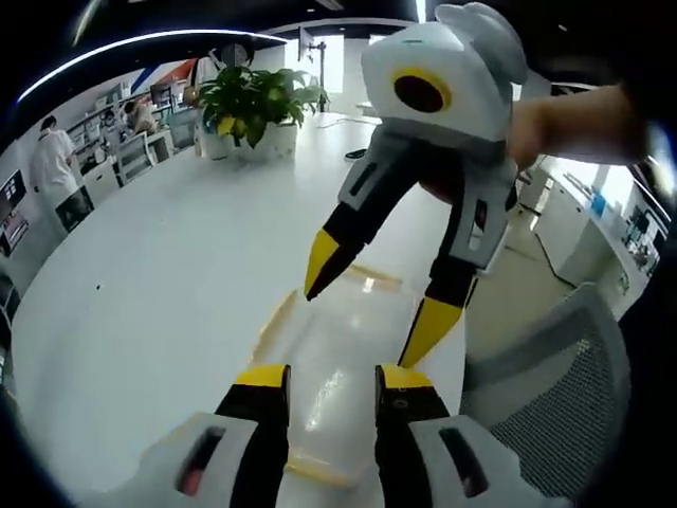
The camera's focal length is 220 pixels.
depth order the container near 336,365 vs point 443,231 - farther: point 443,231
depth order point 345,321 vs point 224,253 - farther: point 224,253
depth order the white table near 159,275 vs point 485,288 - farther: point 485,288
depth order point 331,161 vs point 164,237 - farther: point 331,161
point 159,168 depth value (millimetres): 687
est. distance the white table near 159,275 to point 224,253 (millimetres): 124
